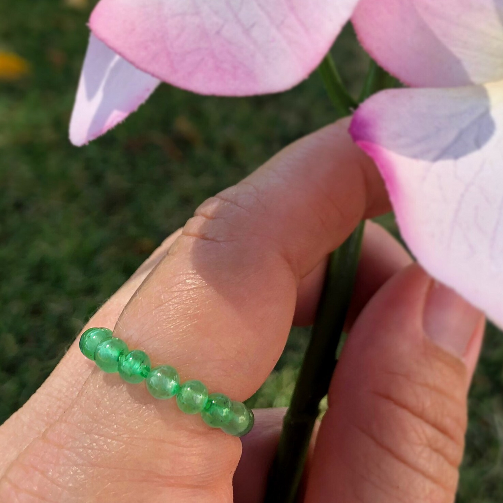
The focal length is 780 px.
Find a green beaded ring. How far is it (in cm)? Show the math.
Position in the image: (166, 382)
Edges: (81, 337), (250, 427)
Apparent size = sqrt((250 - 81)**2 + (427 - 337)**2) = 191 px
Real size ~ 2.3 cm
Distance = focal length * real size / apparent size = 780 * 2.3 / 191 = 9.4 cm
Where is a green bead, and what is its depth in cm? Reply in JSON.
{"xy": [92, 340], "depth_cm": 9.6}
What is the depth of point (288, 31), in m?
0.062
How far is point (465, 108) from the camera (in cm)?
6.9
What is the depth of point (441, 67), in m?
0.070
